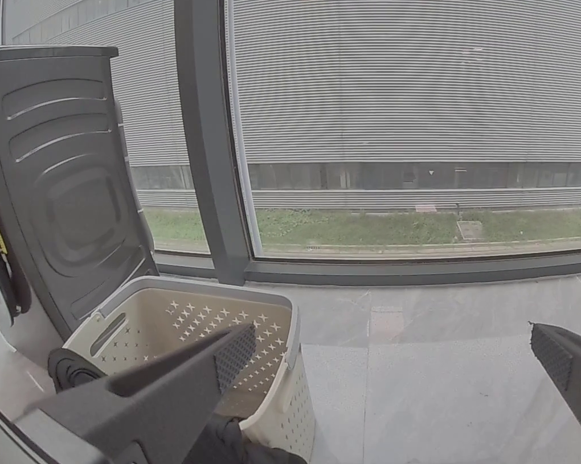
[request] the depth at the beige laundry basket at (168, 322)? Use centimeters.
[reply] approximately 65 centimeters
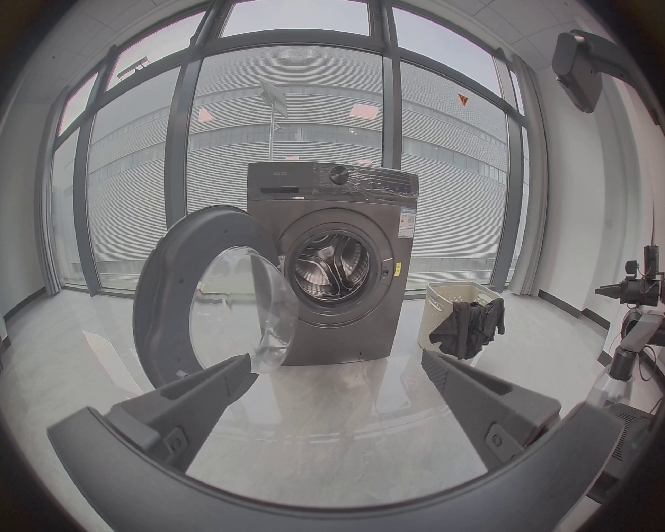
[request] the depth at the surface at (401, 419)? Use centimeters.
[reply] approximately 50 centimeters
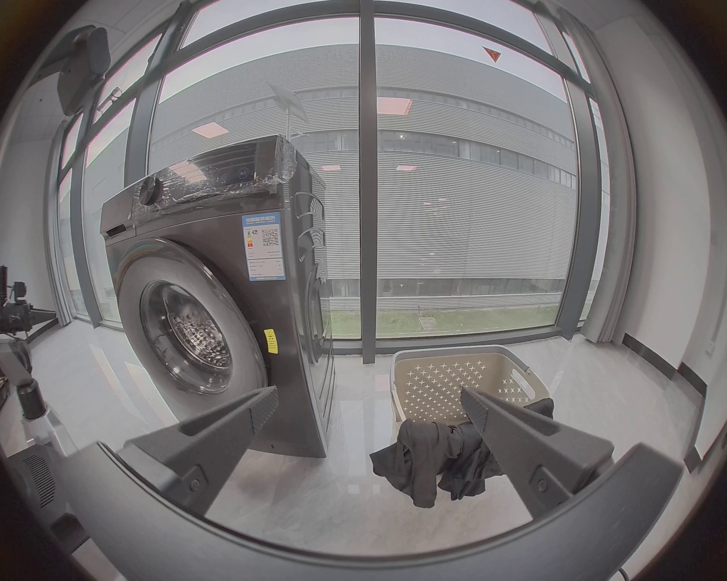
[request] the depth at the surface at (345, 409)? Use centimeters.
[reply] approximately 71 centimeters
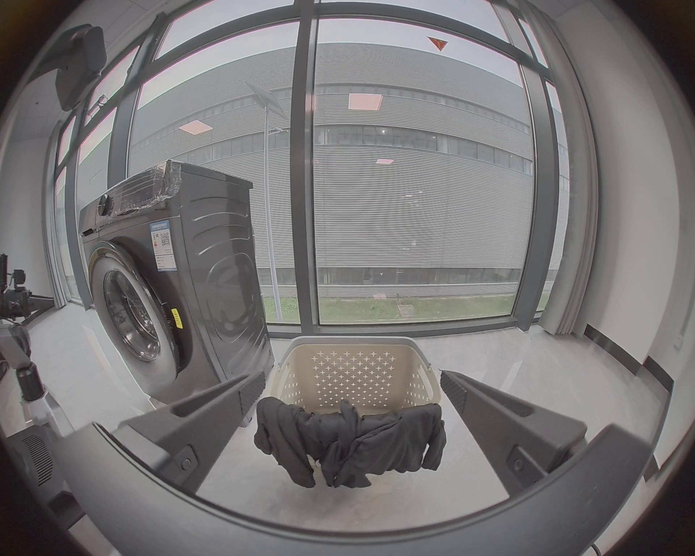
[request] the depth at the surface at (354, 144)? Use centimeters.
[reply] approximately 79 centimeters
